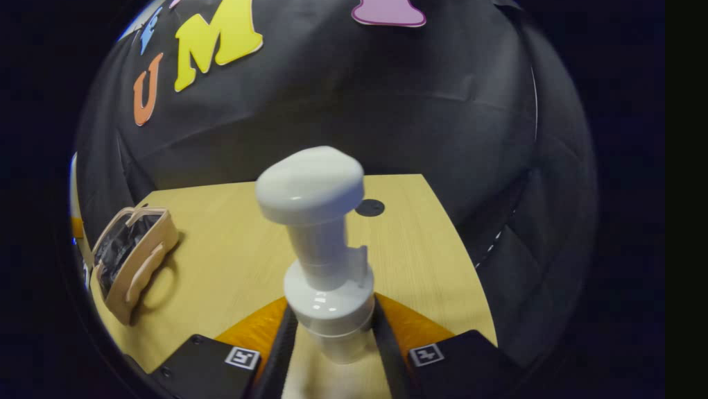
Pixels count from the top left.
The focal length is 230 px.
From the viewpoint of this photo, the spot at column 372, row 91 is 19.2 inches away.
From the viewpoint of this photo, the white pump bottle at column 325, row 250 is 3.1 inches away.
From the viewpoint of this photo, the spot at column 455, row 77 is 17.8 inches away.
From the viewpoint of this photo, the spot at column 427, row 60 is 17.0 inches away.
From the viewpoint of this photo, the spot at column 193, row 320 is 8.1 inches away.
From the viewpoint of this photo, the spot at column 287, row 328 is 3.7 inches away.
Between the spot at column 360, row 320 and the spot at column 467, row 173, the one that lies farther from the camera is the spot at column 467, row 173.
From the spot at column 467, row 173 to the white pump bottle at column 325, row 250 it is 25.1 inches.
